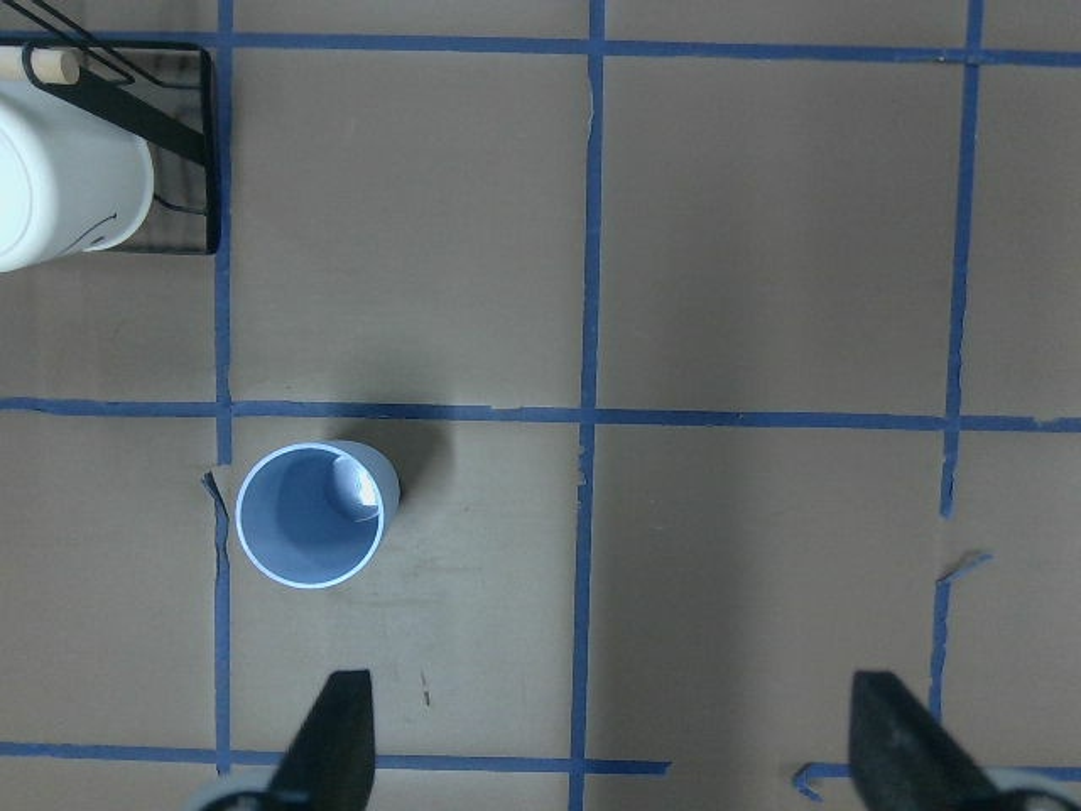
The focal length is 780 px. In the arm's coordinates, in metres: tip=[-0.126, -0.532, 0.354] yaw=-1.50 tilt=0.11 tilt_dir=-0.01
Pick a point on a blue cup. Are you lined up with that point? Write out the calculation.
Blue cup: at (316, 502)
Spot straight below the gripper: (564, 492)
Offset right in the image ≈ -0.163 m
Offset up in the image ≈ -0.003 m
Image right, in the arm's axes = (cos(yaw), sin(yaw)) = (cos(-1.50), sin(-1.50)) = (0.071, -0.997)
Image up, in the arm's axes = (-sin(yaw), cos(yaw)) = (0.997, 0.071)
Move = offset right · image right + offset up · image up = -0.163 · (0.071, -0.997) + (-0.003) · (0.997, 0.071) = (-0.015, 0.162) m
New position = tip + move = (-0.126, -0.532) + (-0.015, 0.162) = (-0.141, -0.370) m
Length of the move = √((-0.015)² + 0.162²) = 0.163 m
Lined up (within 0.02 m)? 0.163 ≥ 0.02, so no
